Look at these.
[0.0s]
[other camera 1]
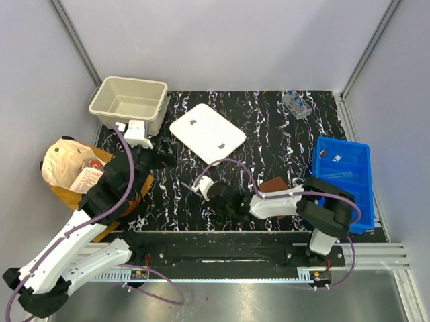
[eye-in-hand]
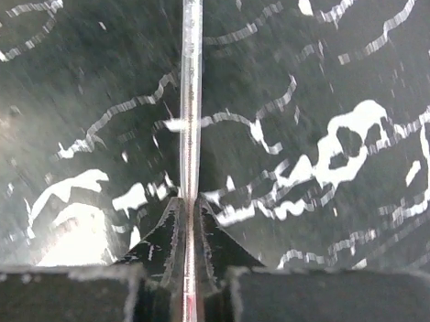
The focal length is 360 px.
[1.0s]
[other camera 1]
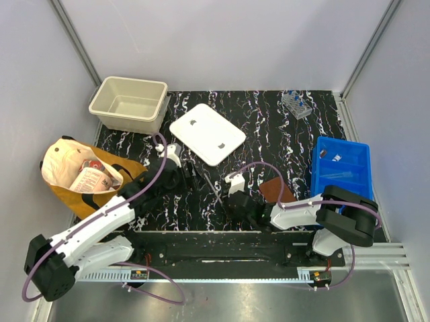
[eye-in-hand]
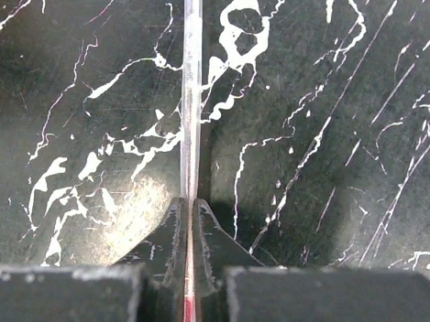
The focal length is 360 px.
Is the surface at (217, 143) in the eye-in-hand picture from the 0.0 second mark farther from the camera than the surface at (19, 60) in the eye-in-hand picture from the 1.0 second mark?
no
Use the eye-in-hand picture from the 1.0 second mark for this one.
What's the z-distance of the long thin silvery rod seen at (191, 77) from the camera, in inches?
6.5 inches
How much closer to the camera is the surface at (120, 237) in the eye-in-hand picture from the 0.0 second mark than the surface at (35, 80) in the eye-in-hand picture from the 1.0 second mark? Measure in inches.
1.2 inches
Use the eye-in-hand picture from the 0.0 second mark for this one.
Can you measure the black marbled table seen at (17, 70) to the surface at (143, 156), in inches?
2.4 inches
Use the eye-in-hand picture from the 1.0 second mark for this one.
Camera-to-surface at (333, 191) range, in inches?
5.9 inches
